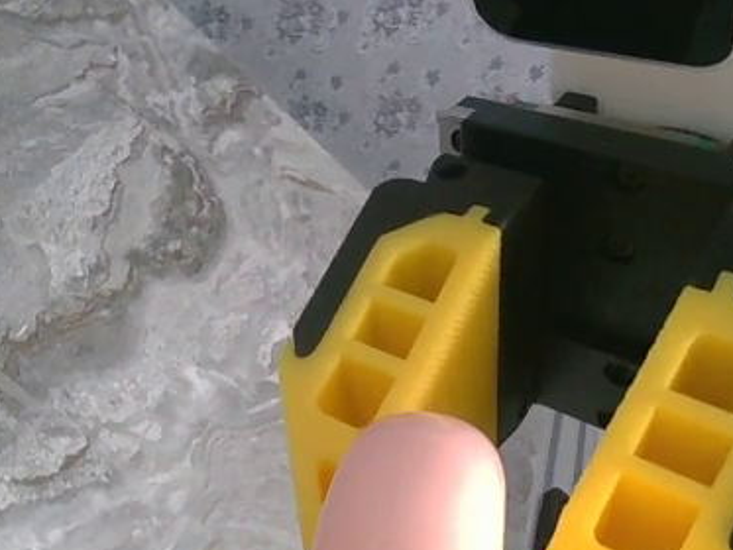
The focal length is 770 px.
Distance of the point at <659, 492> from the lens?
A) 5.4 centimeters
B) 9.9 centimeters
B
checking depth order, the point at <673, 421> or the point at <590, 313> nearer the camera?
A) the point at <673, 421>
B) the point at <590, 313>
A
what depth is the point at <433, 107> at
A) 68.1 centimeters
B) 31.2 centimeters
A
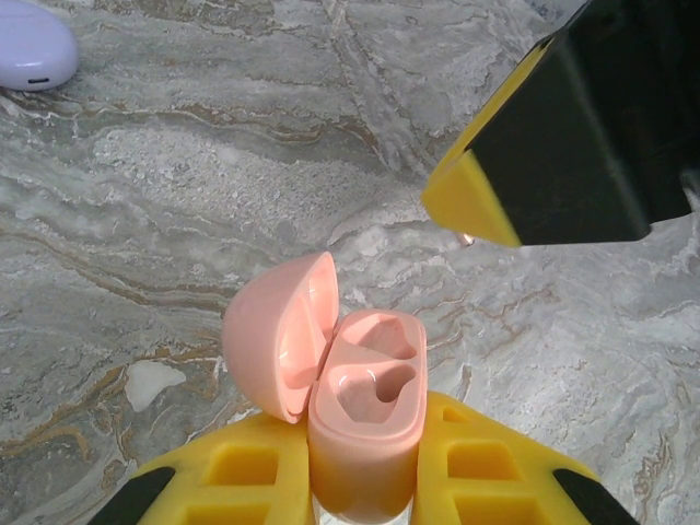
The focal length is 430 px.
Distance of the pink case seen at <368, 398> from the lens?
A) 19.6 centimeters
B) 12.6 centimeters
C) 8.1 centimeters
C
checking depth order, the point at <464, 256> or the table seen at <164, 198> nearer the camera?
A) the table seen at <164, 198>
B) the point at <464, 256>
A
what depth is the point at <135, 138> at
A) 43.9 centimeters
B) 22.0 centimeters
C) 174.8 centimeters
D) 87.6 centimeters
B
